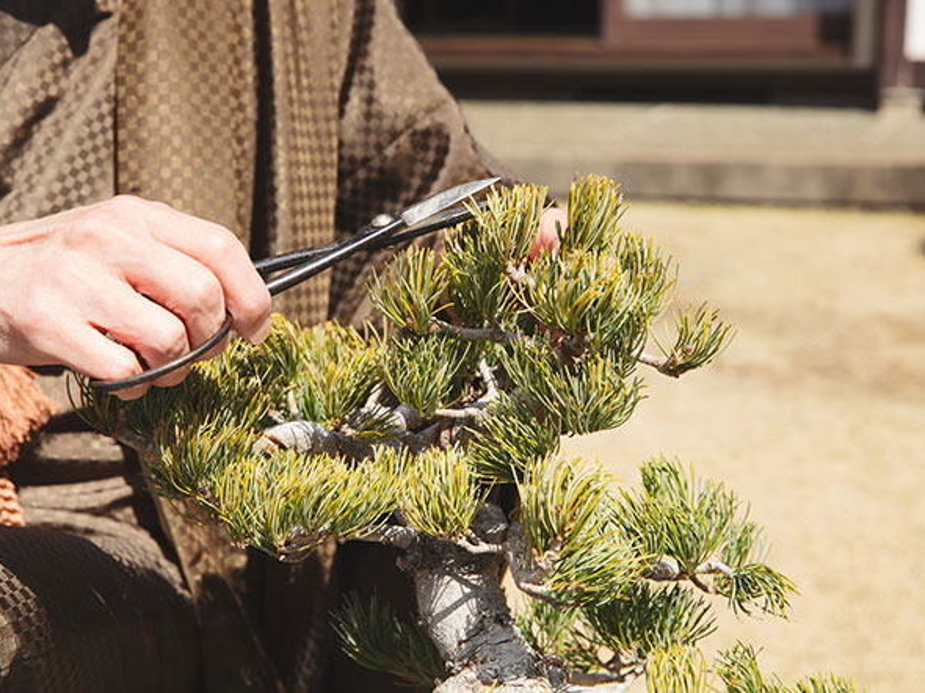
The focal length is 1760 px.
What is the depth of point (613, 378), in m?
0.620
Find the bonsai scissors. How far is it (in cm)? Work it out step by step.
Location: (330, 256)
Endpoints: (94, 388), (499, 177)
Size in the image = sqrt((499 - 94)^2 + (388 - 177)^2) = 457 px
Actual size ≈ 17.0 cm
Depth = focal length * actual size / size in the image = 1760 * 17.0 / 457 = 65.5 cm
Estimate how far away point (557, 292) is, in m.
0.609
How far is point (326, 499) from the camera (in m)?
0.612
